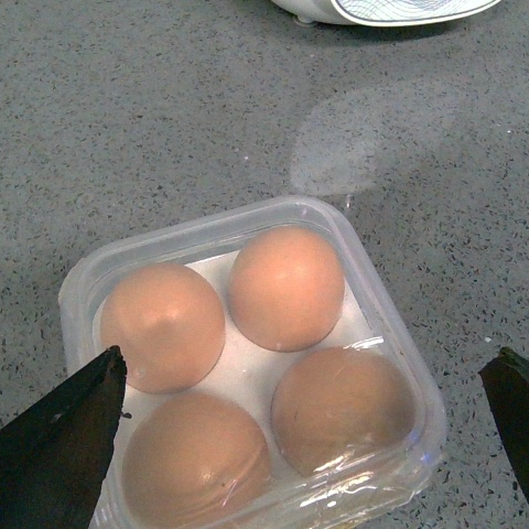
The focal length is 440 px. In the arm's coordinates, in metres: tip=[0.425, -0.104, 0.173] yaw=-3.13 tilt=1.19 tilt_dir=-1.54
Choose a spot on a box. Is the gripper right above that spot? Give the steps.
Box: pixel (347, 495)
Where the gripper would land: (296, 411)
Error right in the picture ≈ 0.015 m
Error up in the picture ≈ -0.019 m
Picture right, in the arm's axes = (cos(yaw), sin(yaw)) = (cos(-3.13), sin(-3.13)) = (-1.000, -0.012)
Picture up, in the arm's axes = (-sin(yaw), cos(yaw)) = (0.012, -1.000)
Move = error right · picture right + error up · picture up = 0.015 · (-1.000, -0.012) + (-0.019) · (0.012, -1.000) = (-0.015, 0.019) m
New position = tip + move = (0.425, -0.104) + (-0.015, 0.019) = (0.410, -0.085) m
Distance to move = √((-0.015)² + 0.019²) = 0.024 m
Lined up (within 0.02 m)? 0.024 ≥ 0.02, so no
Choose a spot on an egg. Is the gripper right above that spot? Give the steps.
Egg: pixel (163, 313)
Where the gripper would land: (296, 411)
Error right in the picture ≈ -0.039 m
Error up in the picture ≈ 0.022 m
Picture right, in the arm's axes = (cos(yaw), sin(yaw)) = (cos(-3.13), sin(-3.13)) = (-1.000, -0.012)
Picture up, in the arm's axes = (-sin(yaw), cos(yaw)) = (0.012, -1.000)
Move = error right · picture right + error up · picture up = -0.039 · (-1.000, -0.012) + 0.022 · (0.012, -1.000) = (0.039, -0.022) m
New position = tip + move = (0.425, -0.104) + (0.039, -0.022) = (0.464, -0.126) m
Distance to move = √(0.039² + (-0.022)²) = 0.045 m
Lined up (within 0.02 m)? 0.045 ≥ 0.02, so no
